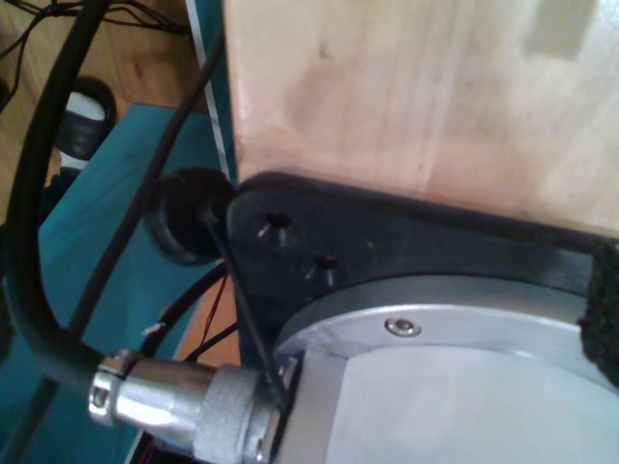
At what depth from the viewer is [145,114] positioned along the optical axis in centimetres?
126.5

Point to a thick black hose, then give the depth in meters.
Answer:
[23, 243], 0.188 meters

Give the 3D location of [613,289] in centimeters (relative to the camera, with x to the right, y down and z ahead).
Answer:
(6.2, 1.1, 12.1)

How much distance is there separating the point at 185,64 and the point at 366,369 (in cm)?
111.9

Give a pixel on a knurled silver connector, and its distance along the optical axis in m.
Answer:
(185, 400), 0.151 m

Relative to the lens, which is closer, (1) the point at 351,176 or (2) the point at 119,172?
(1) the point at 351,176

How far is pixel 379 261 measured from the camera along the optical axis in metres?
0.136

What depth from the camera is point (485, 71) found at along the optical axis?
0.334 ft

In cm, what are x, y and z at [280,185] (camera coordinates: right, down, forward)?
(-0.6, -1.1, 13.0)

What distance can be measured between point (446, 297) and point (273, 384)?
0.163 feet

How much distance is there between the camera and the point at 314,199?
0.128 metres

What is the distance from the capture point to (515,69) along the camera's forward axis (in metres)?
0.100

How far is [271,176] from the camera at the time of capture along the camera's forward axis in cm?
13.2

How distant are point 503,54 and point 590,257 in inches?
1.85

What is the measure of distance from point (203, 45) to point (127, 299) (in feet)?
1.389

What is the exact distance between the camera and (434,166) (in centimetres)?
11.9

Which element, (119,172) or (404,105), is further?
(119,172)

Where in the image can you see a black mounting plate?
(387, 243)

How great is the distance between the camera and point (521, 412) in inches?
4.87

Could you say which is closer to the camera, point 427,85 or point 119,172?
point 427,85
